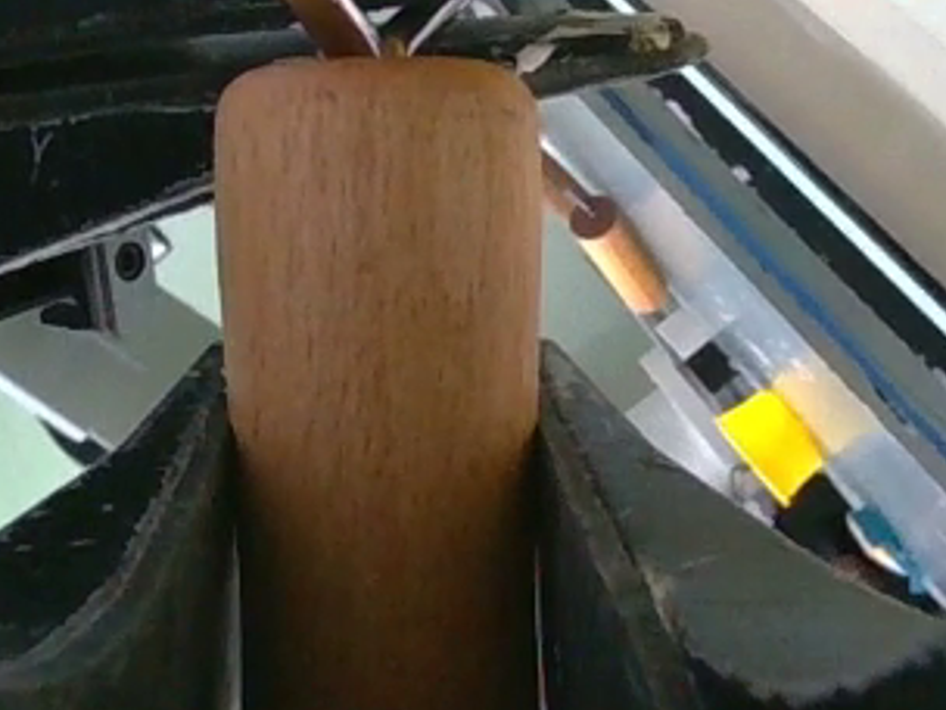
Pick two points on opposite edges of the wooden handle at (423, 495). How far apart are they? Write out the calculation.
Real size ≈ 2.3 cm
Opposite edges: (244, 495), (527, 495)
Apparent size = 527 - 244 = 283 px
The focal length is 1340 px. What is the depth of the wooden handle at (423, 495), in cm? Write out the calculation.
Depth = focal length × real size / apparent size = 1340 × 2.3 / 283 = 10.9 cm
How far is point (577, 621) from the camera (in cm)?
9.5
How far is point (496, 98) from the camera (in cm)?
10.8
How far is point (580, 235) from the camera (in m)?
0.807
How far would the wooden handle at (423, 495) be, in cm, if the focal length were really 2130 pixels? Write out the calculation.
Depth = focal length × real size / apparent size = 2130 × 2.3 / 283 = 17.3 cm
